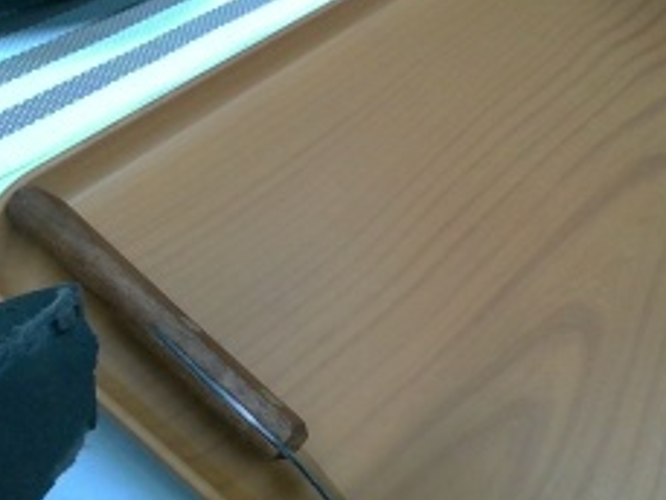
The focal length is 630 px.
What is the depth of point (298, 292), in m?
0.174
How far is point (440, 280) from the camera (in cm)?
18.4
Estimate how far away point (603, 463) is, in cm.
15.6
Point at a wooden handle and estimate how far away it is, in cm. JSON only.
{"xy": [45, 216], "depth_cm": 16.2}
